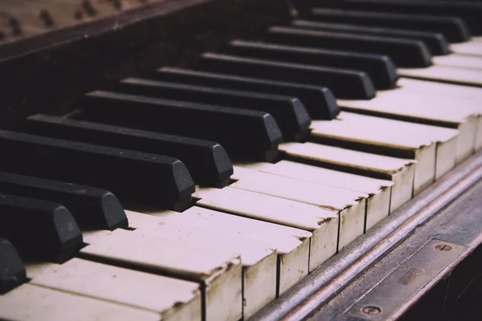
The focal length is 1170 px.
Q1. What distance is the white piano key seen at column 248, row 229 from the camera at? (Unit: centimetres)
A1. 45.3 centimetres

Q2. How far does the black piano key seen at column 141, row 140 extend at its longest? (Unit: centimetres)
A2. 9.2 centimetres

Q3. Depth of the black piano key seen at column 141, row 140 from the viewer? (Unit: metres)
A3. 0.516 metres

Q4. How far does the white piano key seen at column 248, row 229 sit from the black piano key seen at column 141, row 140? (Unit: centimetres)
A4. 8.5 centimetres

